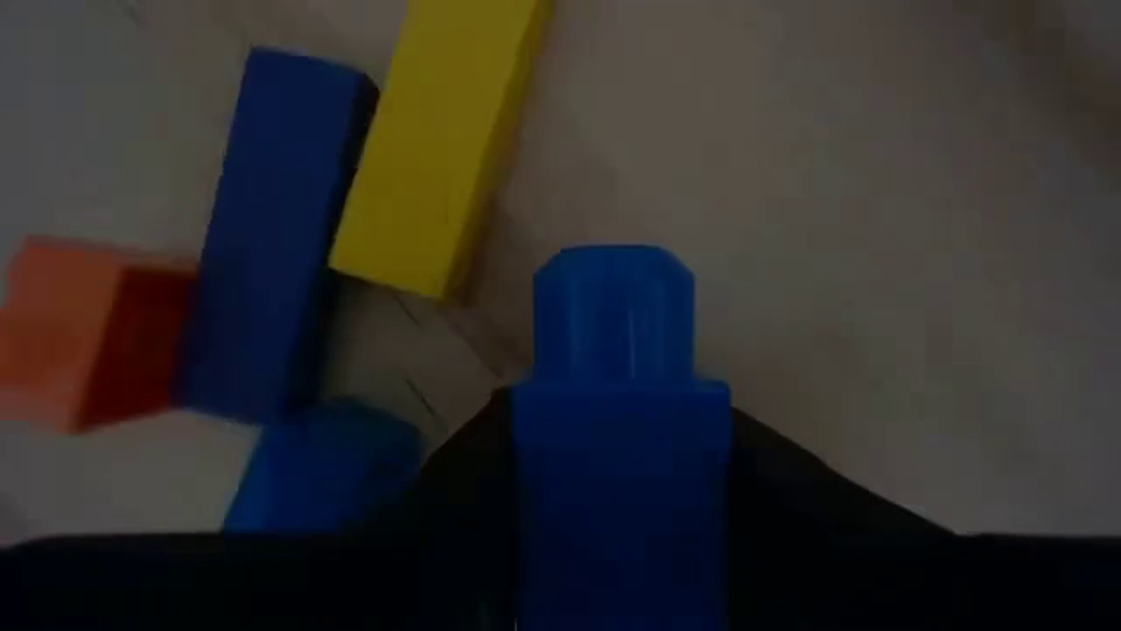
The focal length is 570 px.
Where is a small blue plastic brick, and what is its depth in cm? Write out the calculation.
Location: (617, 421)
Opposite edges: (514, 438), (731, 438)
Apparent size = 731 − 514 = 217 px
Actual size ≈ 3.2 cm
Depth = focal length × actual size ÷ apparent size = 570 × 3.2 ÷ 217 = 8.4 cm
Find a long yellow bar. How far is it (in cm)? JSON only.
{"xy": [438, 149], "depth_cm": 11.1}
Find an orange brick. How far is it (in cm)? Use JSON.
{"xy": [79, 333], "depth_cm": 9.8}
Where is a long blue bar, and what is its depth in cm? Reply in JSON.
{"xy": [272, 237], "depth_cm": 11.4}
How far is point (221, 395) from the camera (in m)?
0.11
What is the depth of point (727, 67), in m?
0.12
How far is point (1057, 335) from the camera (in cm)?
12.3
